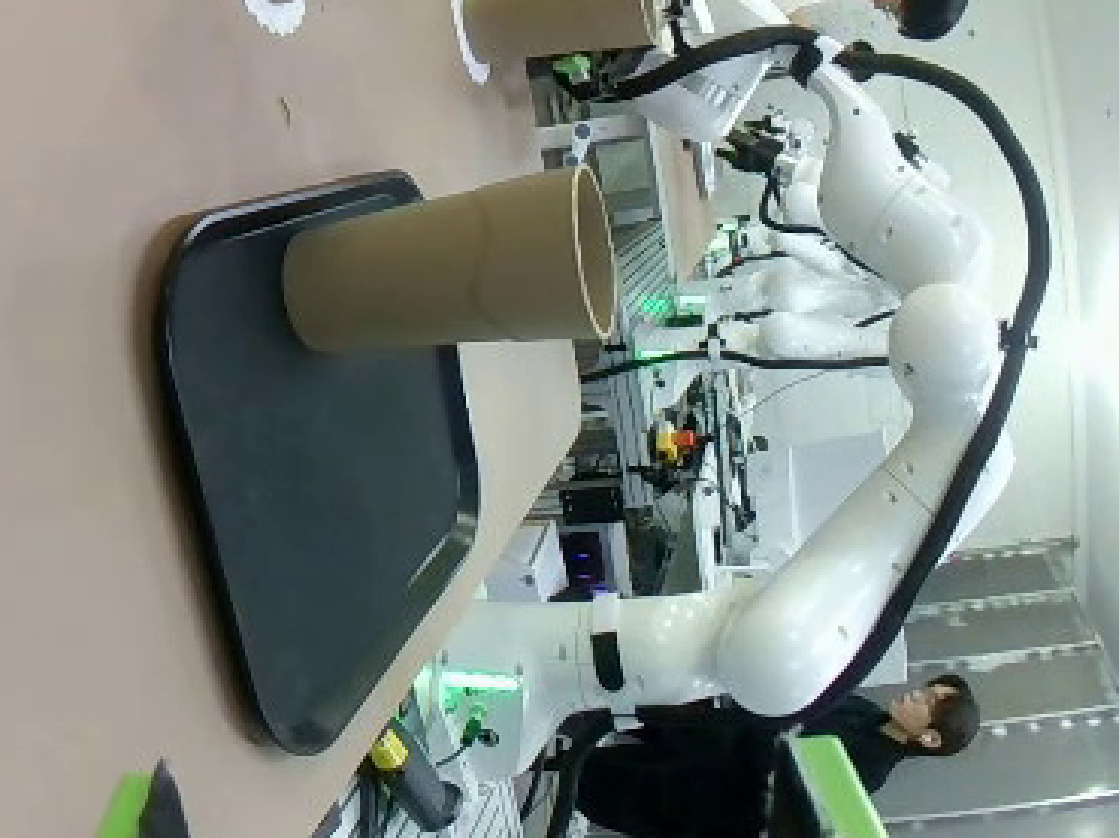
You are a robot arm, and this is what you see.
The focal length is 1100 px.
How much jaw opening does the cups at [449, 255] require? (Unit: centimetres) 7 centimetres, roughly.
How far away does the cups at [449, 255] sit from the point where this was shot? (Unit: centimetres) The cups at [449, 255] sits about 51 centimetres away.
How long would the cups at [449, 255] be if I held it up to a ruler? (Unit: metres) 0.17 metres end to end.
